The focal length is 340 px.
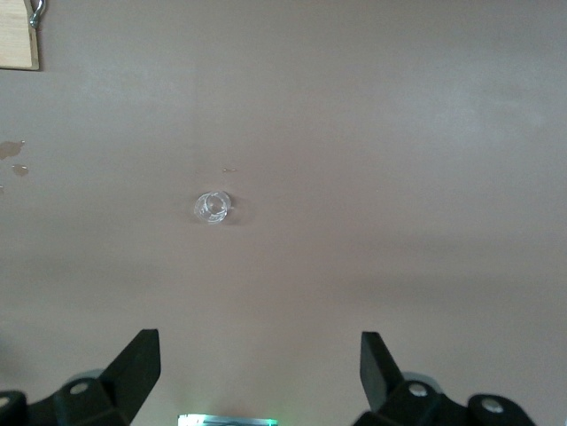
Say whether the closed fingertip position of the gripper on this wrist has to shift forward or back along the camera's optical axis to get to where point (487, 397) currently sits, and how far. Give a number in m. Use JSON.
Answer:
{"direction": "back", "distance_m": 0.064}

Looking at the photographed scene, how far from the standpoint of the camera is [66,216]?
59.4cm

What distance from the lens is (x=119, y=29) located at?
53.4 cm

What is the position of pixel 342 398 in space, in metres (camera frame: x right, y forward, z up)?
(0.112, 0.672, -0.363)

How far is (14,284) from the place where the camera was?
618 mm

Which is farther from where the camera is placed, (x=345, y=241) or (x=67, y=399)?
(x=345, y=241)

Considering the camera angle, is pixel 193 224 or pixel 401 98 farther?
pixel 193 224

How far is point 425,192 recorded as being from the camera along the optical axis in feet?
1.934

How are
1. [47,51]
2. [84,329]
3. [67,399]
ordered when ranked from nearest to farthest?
1. [67,399]
2. [47,51]
3. [84,329]

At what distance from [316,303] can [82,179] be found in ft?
1.518

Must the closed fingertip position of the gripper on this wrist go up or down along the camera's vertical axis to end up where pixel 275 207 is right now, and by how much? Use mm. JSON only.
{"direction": "up", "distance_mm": 72}

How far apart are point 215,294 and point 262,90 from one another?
0.363 meters

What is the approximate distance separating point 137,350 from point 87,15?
59.2 cm

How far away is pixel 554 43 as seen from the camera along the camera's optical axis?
542 mm

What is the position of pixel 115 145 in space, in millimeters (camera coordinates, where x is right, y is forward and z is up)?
(-284, 570, 114)

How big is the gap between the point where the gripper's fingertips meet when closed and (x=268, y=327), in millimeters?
499

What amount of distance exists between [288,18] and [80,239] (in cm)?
51.3

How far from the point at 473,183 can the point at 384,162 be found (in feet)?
0.524

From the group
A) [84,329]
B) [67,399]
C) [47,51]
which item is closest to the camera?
[67,399]

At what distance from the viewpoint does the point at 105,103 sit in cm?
55.6

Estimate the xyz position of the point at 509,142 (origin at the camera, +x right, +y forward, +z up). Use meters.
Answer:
(0.378, 0.573, 0.121)

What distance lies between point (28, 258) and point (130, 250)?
0.608 ft

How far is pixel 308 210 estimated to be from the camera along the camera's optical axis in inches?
23.40

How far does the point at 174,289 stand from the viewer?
0.622m

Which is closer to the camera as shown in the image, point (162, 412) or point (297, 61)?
point (297, 61)

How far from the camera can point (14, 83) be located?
549 mm

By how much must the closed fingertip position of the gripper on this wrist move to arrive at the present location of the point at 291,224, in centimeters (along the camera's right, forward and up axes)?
(2.2, 43.5, 4.3)
